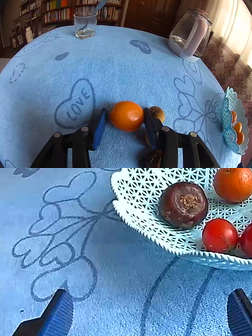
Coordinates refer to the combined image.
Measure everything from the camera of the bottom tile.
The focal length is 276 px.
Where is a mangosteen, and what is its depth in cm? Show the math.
Position in the image: (182, 204)
Edge pixels: (159, 201), (207, 209)
Apparent size = √((207 − 159)² + (209 − 201)²) = 49 px
Real size ≈ 4.2 cm
Depth = focal length × real size / apparent size = 276 × 4.2 / 49 = 23.7 cm
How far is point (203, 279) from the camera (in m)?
0.192
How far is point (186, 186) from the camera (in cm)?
23.3
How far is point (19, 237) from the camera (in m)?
0.285
